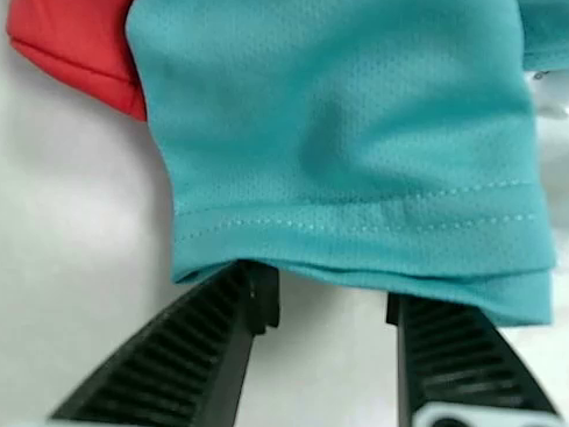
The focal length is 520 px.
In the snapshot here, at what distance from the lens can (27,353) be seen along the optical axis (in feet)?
0.48

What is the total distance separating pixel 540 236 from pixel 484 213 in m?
0.01

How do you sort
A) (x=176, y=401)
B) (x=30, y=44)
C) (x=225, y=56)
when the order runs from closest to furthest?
1. (x=176, y=401)
2. (x=225, y=56)
3. (x=30, y=44)

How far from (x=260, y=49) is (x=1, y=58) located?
0.09 metres

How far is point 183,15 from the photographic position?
11.7cm

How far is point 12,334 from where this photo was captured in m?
0.15

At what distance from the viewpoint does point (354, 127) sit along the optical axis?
10.6 centimetres

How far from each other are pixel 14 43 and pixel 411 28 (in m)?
0.11

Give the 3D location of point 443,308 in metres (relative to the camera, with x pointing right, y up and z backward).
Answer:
(0.032, -0.019, -0.106)

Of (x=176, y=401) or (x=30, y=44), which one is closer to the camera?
(x=176, y=401)

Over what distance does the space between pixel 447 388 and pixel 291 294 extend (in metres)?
0.07

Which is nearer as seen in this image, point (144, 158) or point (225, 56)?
point (225, 56)

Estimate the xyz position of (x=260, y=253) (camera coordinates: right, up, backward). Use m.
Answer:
(-0.005, -0.009, -0.117)

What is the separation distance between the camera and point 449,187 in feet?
0.33

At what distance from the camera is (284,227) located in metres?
0.12

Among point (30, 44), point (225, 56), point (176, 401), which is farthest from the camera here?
point (30, 44)

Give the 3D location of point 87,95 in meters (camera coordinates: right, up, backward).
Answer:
(-0.058, 0.035, -0.156)

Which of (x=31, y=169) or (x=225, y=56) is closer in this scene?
(x=225, y=56)

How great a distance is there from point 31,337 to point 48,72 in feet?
0.24

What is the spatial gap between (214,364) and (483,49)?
76 mm

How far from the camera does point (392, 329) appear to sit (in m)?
0.14

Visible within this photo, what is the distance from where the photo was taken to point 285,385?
14.3cm

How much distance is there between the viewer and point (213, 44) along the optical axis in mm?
114
